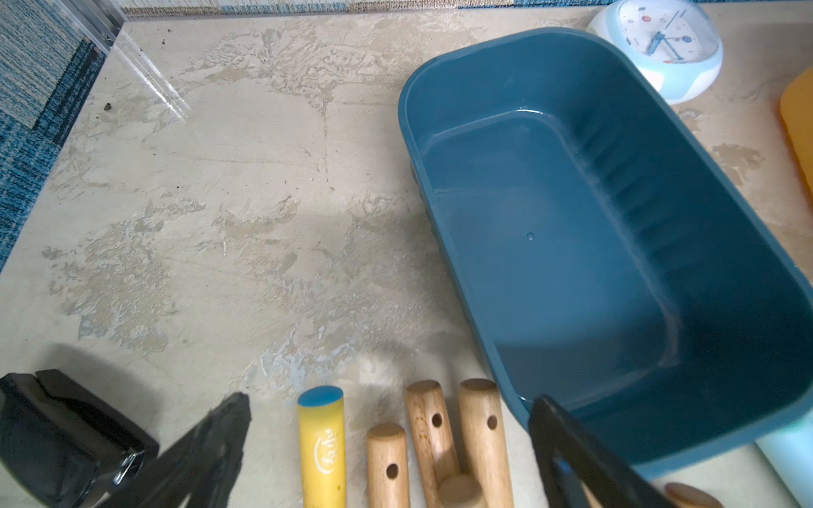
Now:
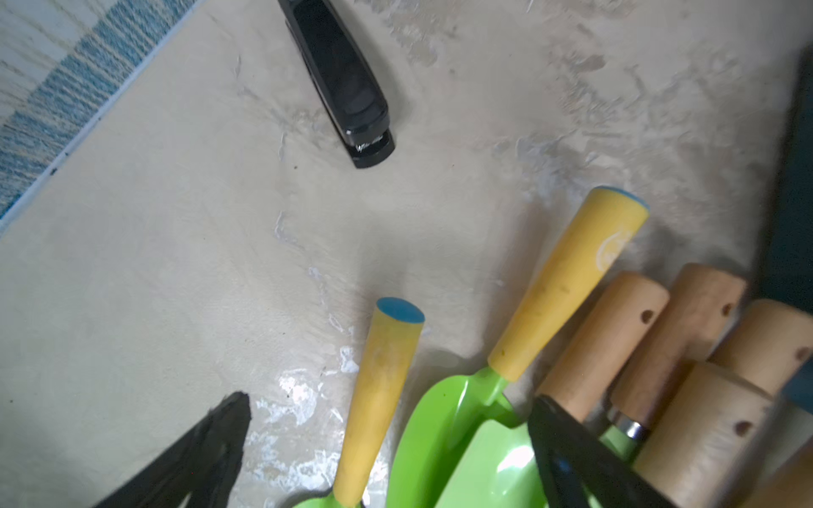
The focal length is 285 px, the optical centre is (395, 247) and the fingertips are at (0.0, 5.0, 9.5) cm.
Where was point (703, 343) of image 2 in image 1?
[440, 459]
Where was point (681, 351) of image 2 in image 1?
[431, 479]
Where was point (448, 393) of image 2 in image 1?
out of view
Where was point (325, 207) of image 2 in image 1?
out of view
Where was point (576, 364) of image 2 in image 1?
out of view
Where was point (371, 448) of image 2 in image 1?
out of view
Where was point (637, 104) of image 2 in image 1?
[333, 269]
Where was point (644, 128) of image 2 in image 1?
[346, 282]
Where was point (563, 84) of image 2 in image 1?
[275, 290]
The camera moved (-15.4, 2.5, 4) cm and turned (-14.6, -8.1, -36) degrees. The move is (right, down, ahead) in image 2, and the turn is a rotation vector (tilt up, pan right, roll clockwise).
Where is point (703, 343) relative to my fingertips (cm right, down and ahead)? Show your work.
Same point in image 1: (440, 459)
Lens distortion: small
Corrected for the turn = (440, 459) rotated by (14.6, 8.1, 36) degrees = (374, 366)
Shift in x = 374 - 703 = -329 px
Pixels from centre = 374 - 395 = -21 px
Depth = (focal length × move right - pixels from centre × move ahead) / shift = (285 × (-15.4) - (-21) × 4) / (-329) = (-4389 - (-84)) / (-329) = -4305 / (-329) = 13.1 cm
Right of the camera ≈ 14.2 cm
Down from the camera ≈ 4.2 cm
From the fingertips = (right, down, depth) - fingertips = (14.2, 4.2, 13.1) - (0.0, 5.0, 9.5) = (14.2, -0.8, 3.6) cm
Between the fingers? no
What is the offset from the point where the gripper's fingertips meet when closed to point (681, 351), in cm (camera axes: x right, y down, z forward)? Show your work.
Same point in image 1: (431, 479)
Lens distortion: small
Corrected for the turn = (431, 479) rotated by (14.6, 8.1, 36) degrees = (359, 372)
Shift in x = 359 - 681 = -322 px
Pixels from centre = 359 - 395 = -36 px
Depth = (focal length × move right - pixels from centre × move ahead) / shift = (285 × (-15.4) - (-36) × 4) / (-322) = (-4389 - (-144)) / (-322) = -4245 / (-322) = 13.2 cm
Right of the camera ≈ 13.3 cm
Down from the camera ≈ 4.6 cm
From the fingertips = (right, down, depth) - fingertips = (13.3, 4.6, 13.2) - (0.0, 5.0, 9.5) = (13.3, -0.4, 3.7) cm
Between the fingers? no
